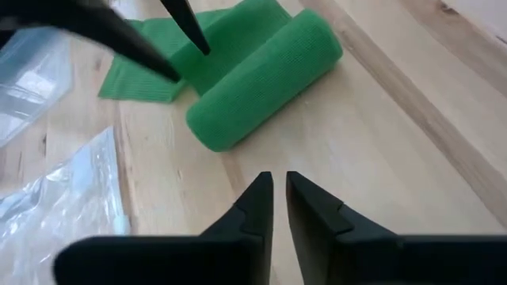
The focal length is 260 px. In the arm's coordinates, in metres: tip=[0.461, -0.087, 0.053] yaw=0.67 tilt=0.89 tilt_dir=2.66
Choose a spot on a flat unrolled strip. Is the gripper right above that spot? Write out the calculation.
Flat unrolled strip: pixel (139, 75)
Going straight down, the gripper lands at: (311, 206)
Error right in the image ~ -0.170 m
Error up in the image ~ 0.150 m
Image right, in the arm's axes = (cos(yaw), sin(yaw)) = (cos(0.67), sin(0.67)) = (0.784, 0.621)
Image up, in the arm's axes = (-sin(yaw), cos(yaw)) = (-0.621, 0.784)
Move = error right * image right + error up * image up = -0.170 * (0.784, 0.621) + 0.150 * (-0.621, 0.784) = (-0.226, 0.012) m
Goal = tip + move = (0.461, -0.087) + (-0.226, 0.012) = (0.235, -0.075) m
Distance to move = sqrt((-0.226)**2 + 0.012**2) = 0.226 m
Lined up (within 0.02 m)? 0.226 >= 0.02, so no
